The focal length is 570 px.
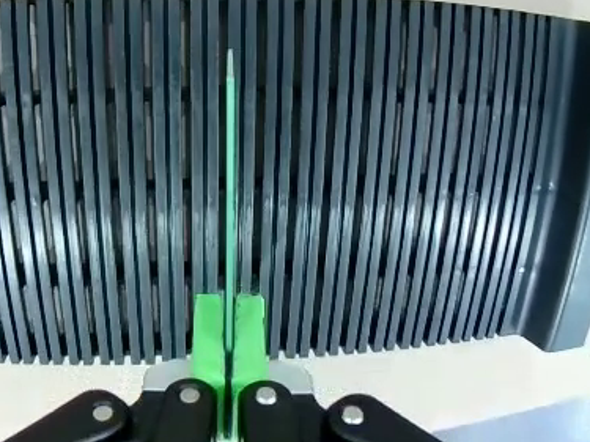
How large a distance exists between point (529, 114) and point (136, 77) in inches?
7.51

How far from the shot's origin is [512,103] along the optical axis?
0.259m

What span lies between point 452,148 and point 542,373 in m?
0.209

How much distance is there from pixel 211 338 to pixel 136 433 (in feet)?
0.122

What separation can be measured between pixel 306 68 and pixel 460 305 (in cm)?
15.5

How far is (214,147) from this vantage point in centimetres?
23.8

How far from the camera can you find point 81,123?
222 millimetres

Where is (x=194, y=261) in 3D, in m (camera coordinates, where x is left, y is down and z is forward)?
(0.046, 0.019, 0.256)

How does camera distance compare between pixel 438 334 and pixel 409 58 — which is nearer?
pixel 409 58

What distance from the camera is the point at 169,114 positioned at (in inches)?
9.12

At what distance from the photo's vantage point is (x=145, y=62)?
22.1 cm

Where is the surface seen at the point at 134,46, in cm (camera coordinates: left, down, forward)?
(6.5, -7.1, 21.5)

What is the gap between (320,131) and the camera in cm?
24.4

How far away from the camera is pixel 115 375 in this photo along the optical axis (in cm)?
28.8

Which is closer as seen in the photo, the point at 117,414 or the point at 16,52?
the point at 117,414

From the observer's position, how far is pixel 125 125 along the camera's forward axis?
0.744 ft

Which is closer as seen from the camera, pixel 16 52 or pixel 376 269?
pixel 16 52

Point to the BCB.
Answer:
(230,178)
